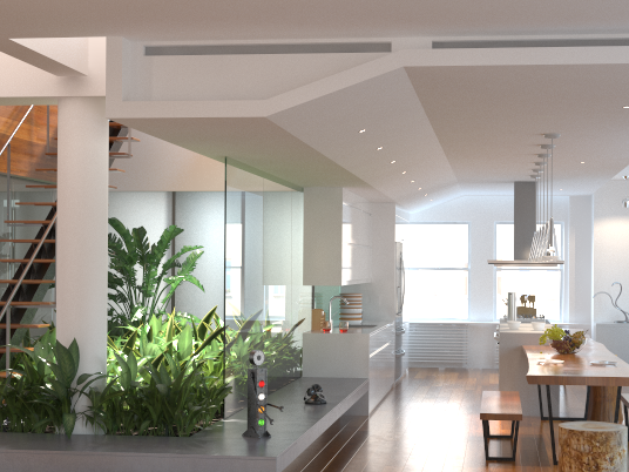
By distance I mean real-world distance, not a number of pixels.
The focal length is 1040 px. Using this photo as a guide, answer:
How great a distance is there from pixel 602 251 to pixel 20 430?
31.1 feet

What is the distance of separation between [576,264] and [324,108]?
9.77 meters

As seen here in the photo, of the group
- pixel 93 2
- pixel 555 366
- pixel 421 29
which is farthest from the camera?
pixel 555 366

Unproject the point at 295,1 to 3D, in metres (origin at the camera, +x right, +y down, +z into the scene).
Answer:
(-0.09, -1.09, 4.90)

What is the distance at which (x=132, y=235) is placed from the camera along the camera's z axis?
1049 centimetres

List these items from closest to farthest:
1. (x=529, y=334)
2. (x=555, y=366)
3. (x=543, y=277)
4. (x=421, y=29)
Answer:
(x=421, y=29)
(x=555, y=366)
(x=529, y=334)
(x=543, y=277)

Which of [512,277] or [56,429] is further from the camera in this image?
[512,277]

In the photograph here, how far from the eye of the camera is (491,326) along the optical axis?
15.1 m

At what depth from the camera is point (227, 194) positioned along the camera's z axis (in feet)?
24.9

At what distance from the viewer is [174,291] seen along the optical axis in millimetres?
10433

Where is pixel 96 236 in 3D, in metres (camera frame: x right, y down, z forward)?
(-1.43, 0.01, 7.00)

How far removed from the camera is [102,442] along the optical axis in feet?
21.5

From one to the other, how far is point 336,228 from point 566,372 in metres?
3.45

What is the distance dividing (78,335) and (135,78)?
1.95 meters

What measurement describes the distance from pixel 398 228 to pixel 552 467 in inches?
234

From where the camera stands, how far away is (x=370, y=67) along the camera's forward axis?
5483mm

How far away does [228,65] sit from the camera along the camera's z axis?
5.76 m

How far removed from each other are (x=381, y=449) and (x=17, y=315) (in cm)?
307

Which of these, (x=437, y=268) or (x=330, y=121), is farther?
(x=437, y=268)

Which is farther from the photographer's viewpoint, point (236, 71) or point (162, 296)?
point (162, 296)

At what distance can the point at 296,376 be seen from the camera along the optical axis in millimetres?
10157

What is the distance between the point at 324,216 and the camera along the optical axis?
410 inches

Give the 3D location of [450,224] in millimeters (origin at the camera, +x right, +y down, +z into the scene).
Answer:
(2018, -166, 15390)
